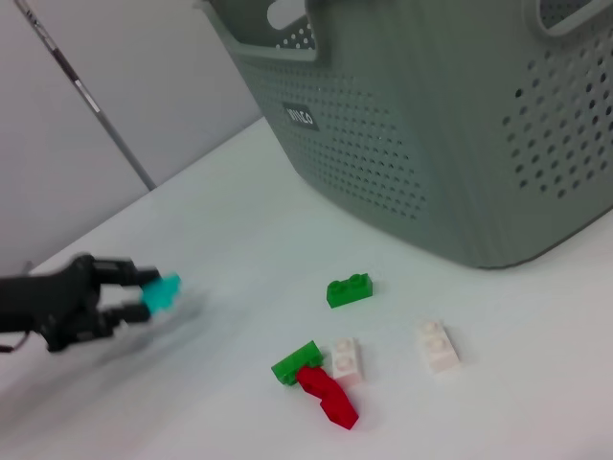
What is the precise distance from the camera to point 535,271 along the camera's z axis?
35.2 centimetres

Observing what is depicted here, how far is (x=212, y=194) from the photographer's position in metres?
0.70

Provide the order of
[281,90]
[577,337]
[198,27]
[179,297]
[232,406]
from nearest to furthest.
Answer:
[577,337]
[232,406]
[281,90]
[179,297]
[198,27]

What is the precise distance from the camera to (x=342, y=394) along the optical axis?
0.33 metres

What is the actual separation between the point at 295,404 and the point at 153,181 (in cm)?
54.8

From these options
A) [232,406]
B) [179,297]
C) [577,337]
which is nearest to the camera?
[577,337]

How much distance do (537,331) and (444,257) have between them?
8.9 cm

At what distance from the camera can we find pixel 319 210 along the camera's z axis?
1.767 feet

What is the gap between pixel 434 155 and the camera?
0.32 metres

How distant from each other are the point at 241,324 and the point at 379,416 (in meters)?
0.16

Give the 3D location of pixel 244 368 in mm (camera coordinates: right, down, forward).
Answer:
(-47, 95, 406)

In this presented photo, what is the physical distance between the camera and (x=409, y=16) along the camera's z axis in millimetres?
269

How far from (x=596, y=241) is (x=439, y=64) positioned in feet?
0.51

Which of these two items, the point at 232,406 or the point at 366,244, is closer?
the point at 232,406

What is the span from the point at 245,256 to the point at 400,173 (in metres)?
0.22

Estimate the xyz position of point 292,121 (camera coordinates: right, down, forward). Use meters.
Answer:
(-0.016, -0.091, 0.475)

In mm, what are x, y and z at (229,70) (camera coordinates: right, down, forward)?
(-117, -227, 818)

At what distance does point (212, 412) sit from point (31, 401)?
214 mm

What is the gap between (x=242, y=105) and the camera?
33.17 inches

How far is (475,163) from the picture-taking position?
12.32 inches

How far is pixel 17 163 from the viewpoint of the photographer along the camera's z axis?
749 mm

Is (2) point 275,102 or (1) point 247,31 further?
(1) point 247,31
